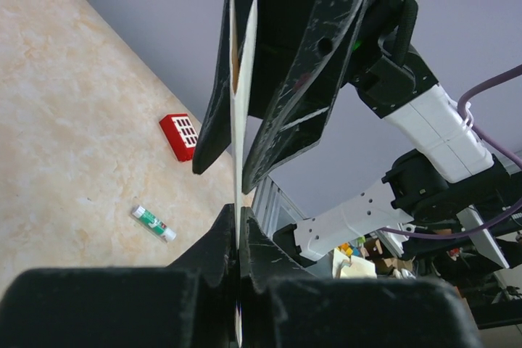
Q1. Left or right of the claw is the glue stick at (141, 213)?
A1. left

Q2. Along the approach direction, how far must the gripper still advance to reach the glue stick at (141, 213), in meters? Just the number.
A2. 0.199

